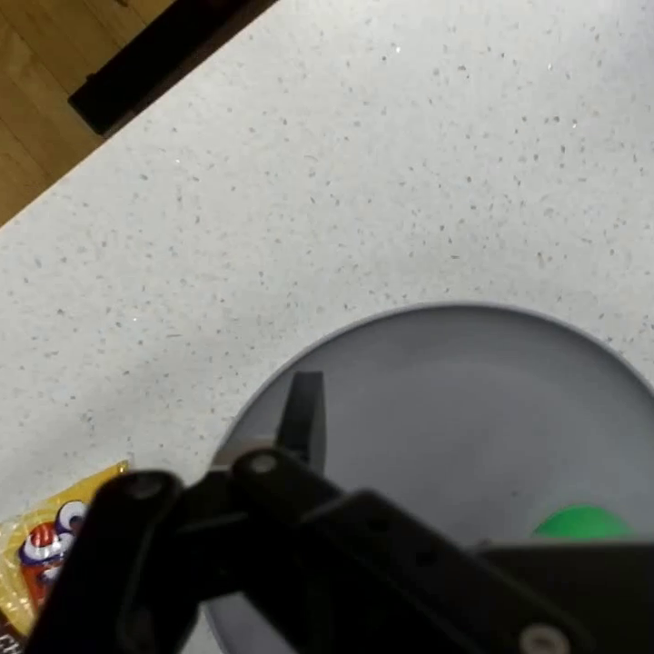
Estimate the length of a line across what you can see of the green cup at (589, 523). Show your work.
Real size ≈ 4.6 cm
Edge pixels: (540, 523), (625, 523)
Apparent size = 625 - 540 = 85 px
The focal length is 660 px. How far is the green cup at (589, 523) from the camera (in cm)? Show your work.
Distance = focal length * real size / apparent size = 660 * 4.6 / 85 = 35.7 cm
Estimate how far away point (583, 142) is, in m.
0.323
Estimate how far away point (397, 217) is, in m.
0.326
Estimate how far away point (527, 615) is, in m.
0.072
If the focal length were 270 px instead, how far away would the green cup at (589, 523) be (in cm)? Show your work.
Distance = focal length * real size / apparent size = 270 * 4.6 / 85 = 14.6 cm
